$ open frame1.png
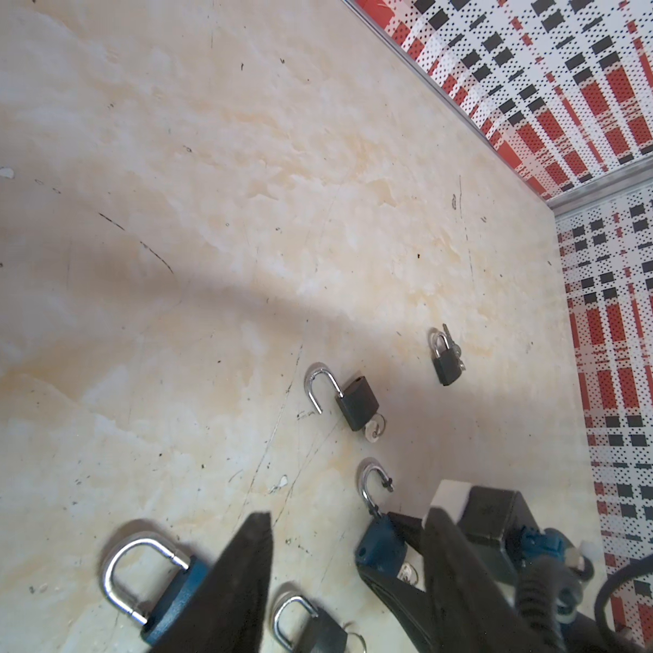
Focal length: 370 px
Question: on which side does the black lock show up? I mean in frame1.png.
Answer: right

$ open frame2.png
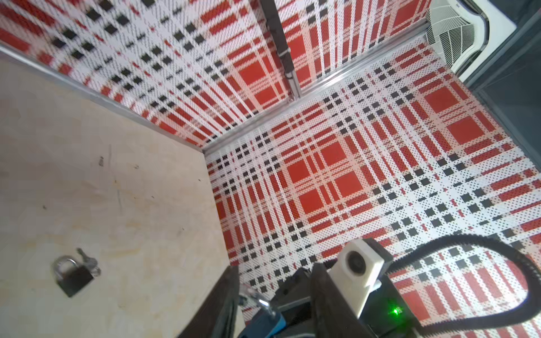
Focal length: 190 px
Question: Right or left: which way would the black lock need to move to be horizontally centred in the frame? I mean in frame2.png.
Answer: right

